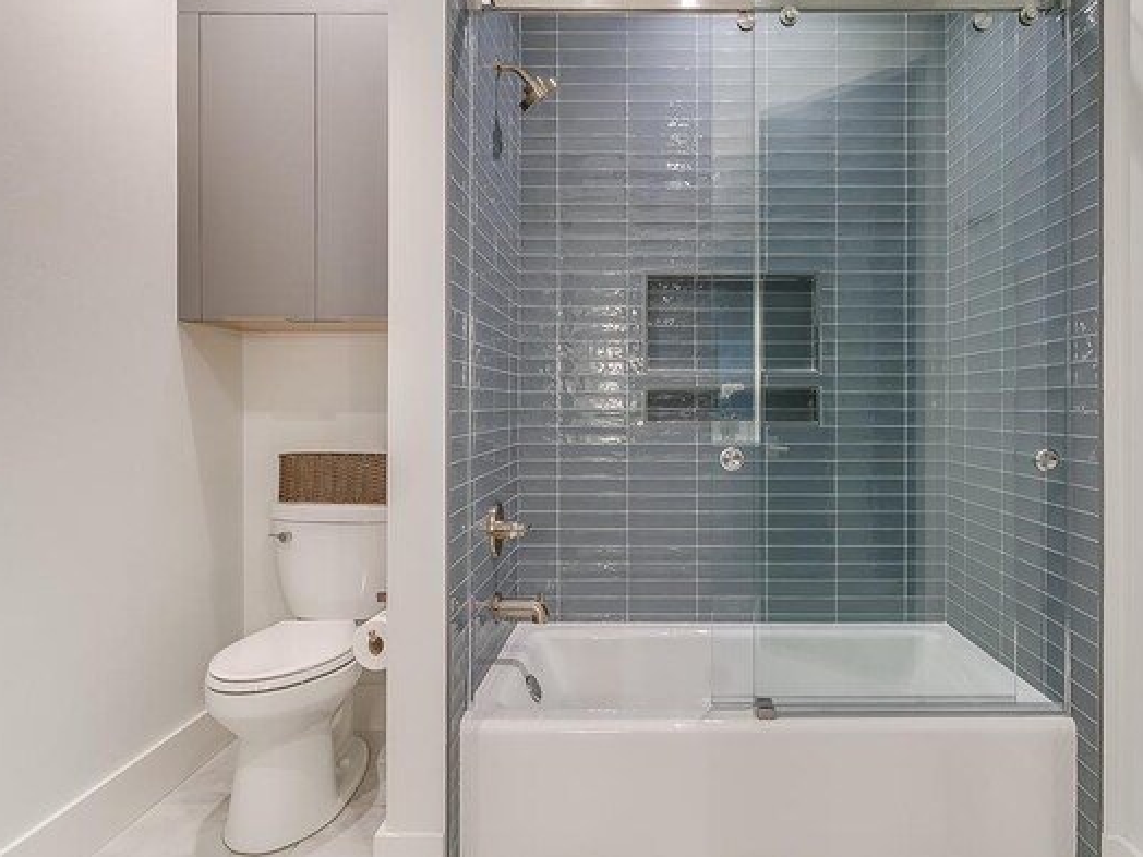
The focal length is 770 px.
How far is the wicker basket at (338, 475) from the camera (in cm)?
252.8
